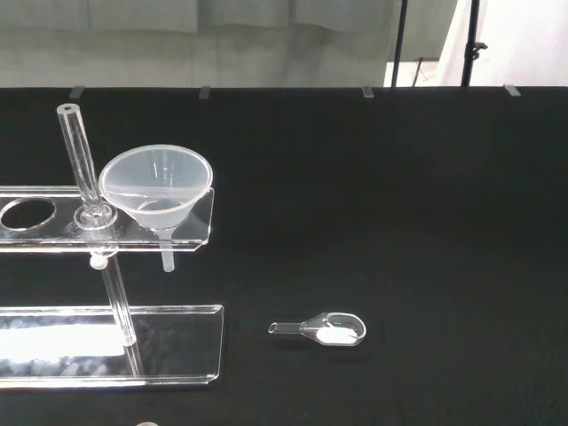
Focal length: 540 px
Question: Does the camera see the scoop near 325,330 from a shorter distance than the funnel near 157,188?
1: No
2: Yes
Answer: 1: No

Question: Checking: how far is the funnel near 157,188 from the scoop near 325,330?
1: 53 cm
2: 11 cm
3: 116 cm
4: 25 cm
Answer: 4: 25 cm

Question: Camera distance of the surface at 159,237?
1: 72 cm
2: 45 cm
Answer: 2: 45 cm

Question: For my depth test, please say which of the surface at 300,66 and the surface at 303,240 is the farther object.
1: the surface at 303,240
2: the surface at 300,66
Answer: 2: the surface at 300,66

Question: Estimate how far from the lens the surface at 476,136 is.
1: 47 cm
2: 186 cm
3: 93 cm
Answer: 3: 93 cm

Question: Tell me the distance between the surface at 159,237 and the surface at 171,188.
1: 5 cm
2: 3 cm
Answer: 1: 5 cm

